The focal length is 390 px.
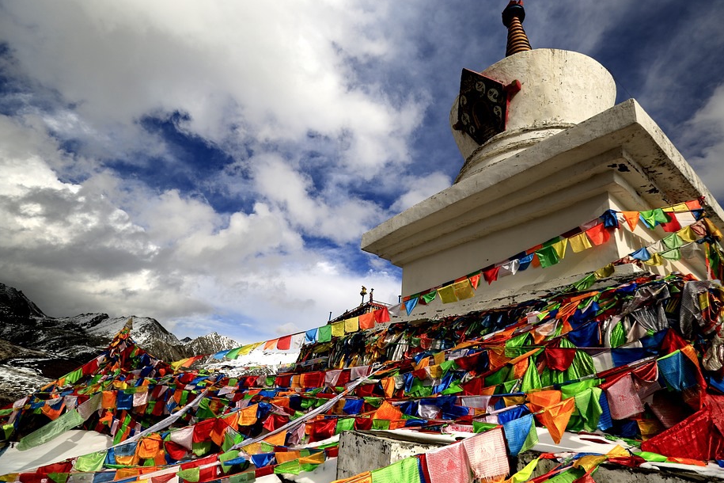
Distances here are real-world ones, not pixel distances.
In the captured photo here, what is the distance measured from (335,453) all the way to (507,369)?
4.24 ft

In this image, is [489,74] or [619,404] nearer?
[619,404]

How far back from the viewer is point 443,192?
5052 mm

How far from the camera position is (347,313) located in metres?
11.7

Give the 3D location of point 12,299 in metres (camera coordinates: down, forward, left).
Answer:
(1.24, 8.42, 7.49)

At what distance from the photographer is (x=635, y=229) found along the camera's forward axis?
3966 mm

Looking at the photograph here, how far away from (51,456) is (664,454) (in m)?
5.17

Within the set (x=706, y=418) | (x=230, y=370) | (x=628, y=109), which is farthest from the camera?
(x=230, y=370)

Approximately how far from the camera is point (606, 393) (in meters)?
2.01

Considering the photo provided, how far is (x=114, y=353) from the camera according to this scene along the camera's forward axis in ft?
18.5

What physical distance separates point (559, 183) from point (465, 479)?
3564 mm

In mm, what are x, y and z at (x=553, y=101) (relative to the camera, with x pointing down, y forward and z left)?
(-2145, 5926, -2942)

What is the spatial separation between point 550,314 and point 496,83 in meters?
4.40

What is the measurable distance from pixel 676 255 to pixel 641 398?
245 centimetres

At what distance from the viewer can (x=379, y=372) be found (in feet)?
11.3

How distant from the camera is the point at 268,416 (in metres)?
3.23

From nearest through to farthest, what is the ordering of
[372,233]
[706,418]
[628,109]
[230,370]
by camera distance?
[706,418], [628,109], [372,233], [230,370]

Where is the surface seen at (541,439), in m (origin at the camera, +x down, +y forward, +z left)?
(1.03, 2.08, -0.94)

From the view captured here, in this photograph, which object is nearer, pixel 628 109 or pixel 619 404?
pixel 619 404

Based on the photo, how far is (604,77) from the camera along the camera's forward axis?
6249mm

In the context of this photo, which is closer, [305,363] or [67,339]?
[305,363]

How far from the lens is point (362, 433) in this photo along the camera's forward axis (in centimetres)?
168

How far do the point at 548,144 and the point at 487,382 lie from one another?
2.65 meters
